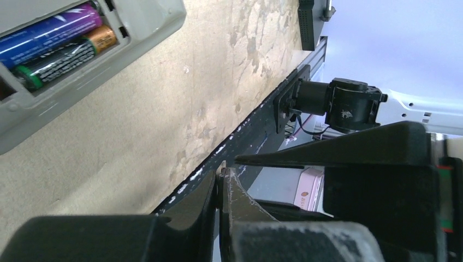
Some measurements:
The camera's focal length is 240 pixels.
> Would you say the dark battery @ <36, 73> sits to the left of the gripper?
Yes
> Say right or left: where are the gripper jaws relative to the purple battery @ <33, 41> in the photo?
right
